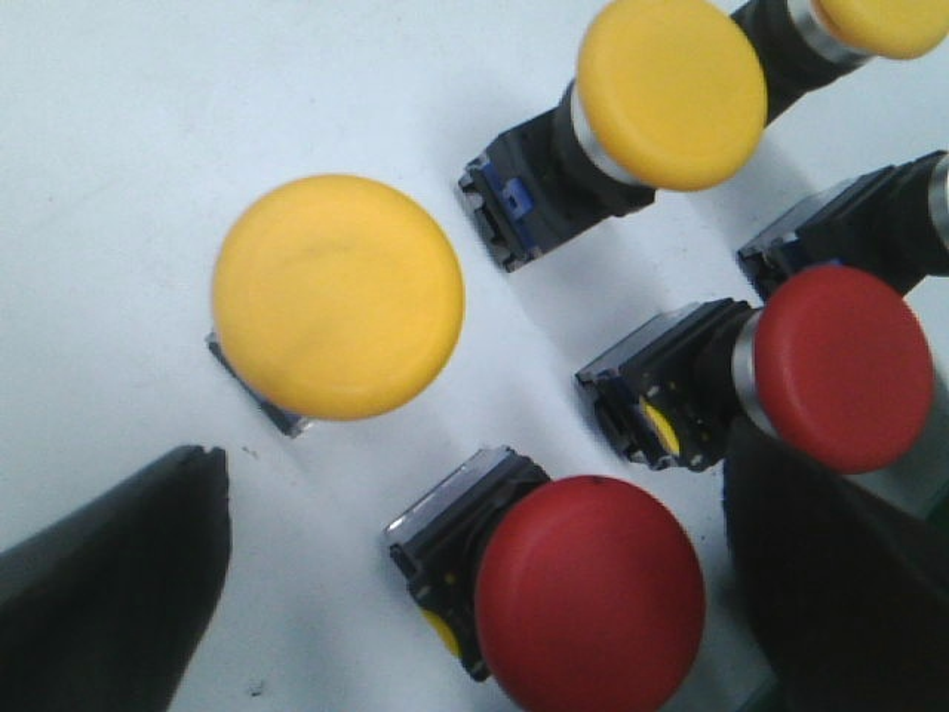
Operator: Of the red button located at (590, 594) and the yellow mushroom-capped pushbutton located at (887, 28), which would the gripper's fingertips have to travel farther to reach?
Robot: yellow mushroom-capped pushbutton
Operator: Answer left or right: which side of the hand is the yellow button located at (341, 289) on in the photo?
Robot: left
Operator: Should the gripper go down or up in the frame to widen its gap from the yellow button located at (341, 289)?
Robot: down
